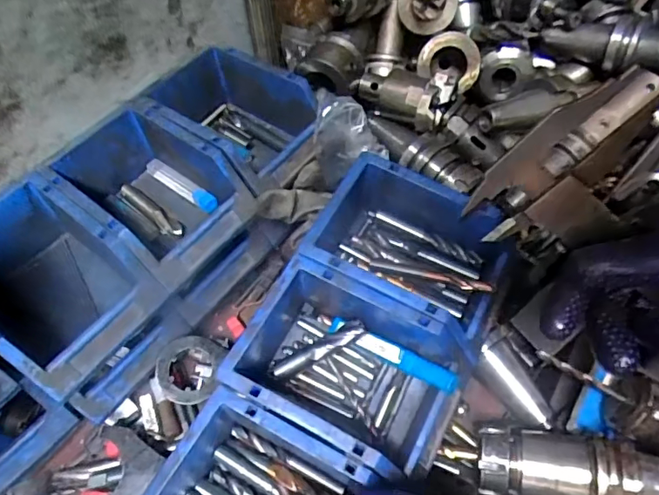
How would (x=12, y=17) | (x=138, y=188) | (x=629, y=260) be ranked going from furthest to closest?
(x=138, y=188), (x=12, y=17), (x=629, y=260)

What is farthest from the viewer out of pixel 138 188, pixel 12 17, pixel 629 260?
pixel 138 188

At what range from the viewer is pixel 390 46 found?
1.748 feet

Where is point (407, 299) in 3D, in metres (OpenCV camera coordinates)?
(0.054, 0.036, 0.361)

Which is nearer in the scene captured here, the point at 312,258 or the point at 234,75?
the point at 312,258

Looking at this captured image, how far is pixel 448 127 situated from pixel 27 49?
0.36 m

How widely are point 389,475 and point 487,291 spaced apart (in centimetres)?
15.4

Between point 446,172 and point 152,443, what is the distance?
1.127 ft

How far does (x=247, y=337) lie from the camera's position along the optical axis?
1.154 ft

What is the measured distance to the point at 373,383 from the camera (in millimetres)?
400

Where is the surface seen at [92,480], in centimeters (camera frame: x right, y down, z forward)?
(-18.6, 18.4, 40.7)

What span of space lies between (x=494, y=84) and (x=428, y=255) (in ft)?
0.74

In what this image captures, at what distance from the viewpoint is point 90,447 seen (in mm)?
426

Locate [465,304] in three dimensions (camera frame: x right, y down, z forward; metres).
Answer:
(0.113, 0.047, 0.427)

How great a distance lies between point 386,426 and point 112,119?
34.9 cm

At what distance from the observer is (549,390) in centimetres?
44.2

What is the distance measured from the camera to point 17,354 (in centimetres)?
34.5

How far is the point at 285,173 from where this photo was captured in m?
0.45

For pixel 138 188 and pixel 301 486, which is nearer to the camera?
pixel 301 486

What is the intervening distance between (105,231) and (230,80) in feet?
0.71

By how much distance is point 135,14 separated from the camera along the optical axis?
16.90 inches

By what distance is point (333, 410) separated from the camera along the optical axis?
1.274ft

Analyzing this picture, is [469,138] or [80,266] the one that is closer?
[80,266]
